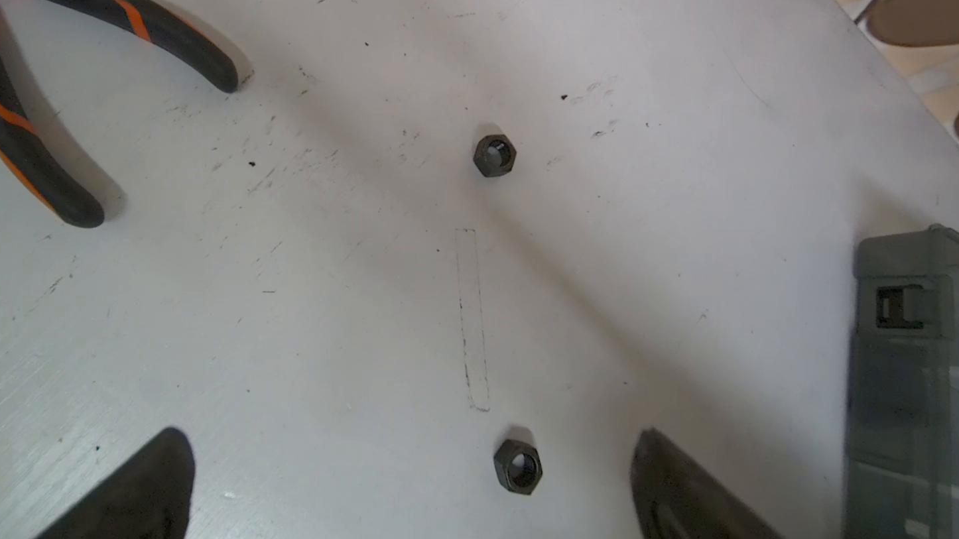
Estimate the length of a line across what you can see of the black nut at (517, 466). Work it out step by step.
Physical size ≈ 2.6 cm
Edge pixels: (494, 456), (541, 477)
Apparent size = √((541 - 494)² + (477 - 456)²) = 51 px
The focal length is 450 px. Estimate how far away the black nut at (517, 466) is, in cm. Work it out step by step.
Depth = focal length × physical size / apparent size = 450 × 2.6 / 51 = 22.9 cm
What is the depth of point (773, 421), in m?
0.285
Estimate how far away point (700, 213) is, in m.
0.297
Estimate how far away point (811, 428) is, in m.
0.293
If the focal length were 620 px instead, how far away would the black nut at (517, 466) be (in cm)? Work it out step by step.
Depth = focal length × physical size / apparent size = 620 × 2.6 / 51 = 31.6 cm
